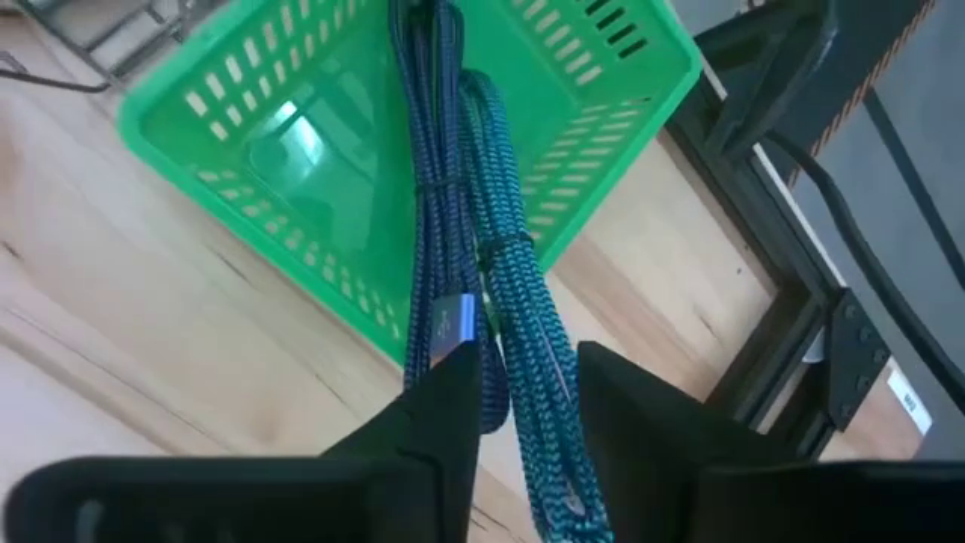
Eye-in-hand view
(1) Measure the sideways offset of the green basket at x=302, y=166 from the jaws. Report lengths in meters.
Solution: About 0.077 m to the left.
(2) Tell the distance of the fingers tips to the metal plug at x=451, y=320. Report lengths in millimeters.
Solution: I estimate 27 mm.
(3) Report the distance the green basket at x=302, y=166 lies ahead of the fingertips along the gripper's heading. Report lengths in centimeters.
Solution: 8.6 cm or so.
